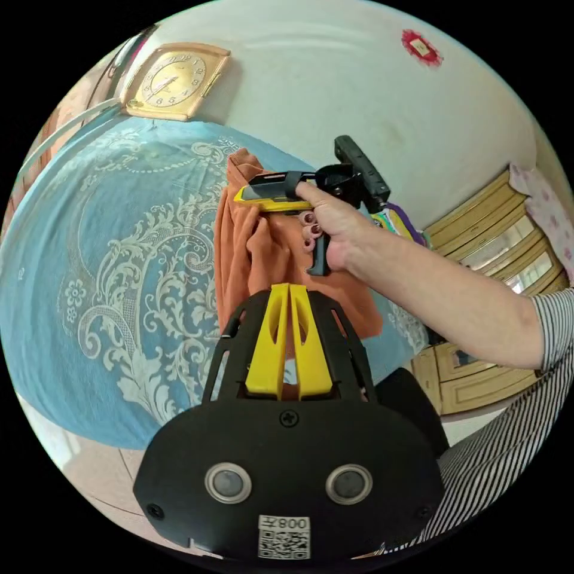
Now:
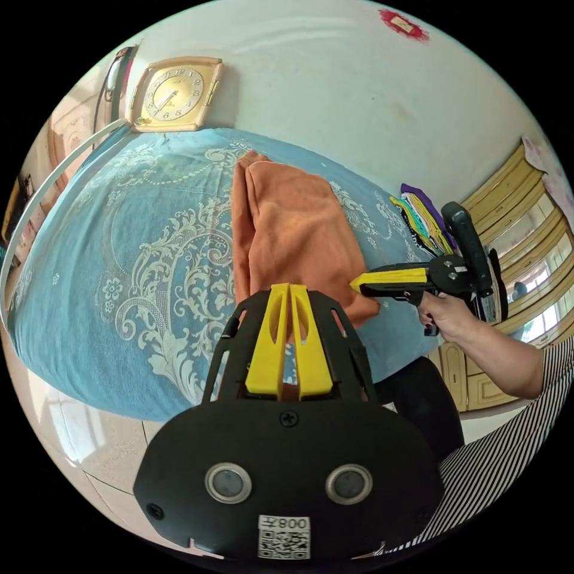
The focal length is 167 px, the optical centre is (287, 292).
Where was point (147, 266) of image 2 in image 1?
[114, 268]
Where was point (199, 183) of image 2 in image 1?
[181, 176]
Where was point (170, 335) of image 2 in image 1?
[140, 355]
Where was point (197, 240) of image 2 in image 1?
[173, 241]
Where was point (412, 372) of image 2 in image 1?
[391, 383]
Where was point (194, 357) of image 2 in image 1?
[169, 381]
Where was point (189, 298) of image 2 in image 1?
[161, 310]
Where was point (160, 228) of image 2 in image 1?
[133, 222]
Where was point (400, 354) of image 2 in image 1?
[381, 367]
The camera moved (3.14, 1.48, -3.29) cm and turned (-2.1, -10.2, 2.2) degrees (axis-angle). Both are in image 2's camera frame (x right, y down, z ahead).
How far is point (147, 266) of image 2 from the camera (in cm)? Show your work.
Match in image 1: (114, 268)
Lens distortion: too large to triangulate
Depth ~ 26.6 cm
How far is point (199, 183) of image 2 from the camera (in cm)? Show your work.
Match in image 1: (181, 176)
Lens distortion: too large to triangulate
Depth ~ 40.4 cm
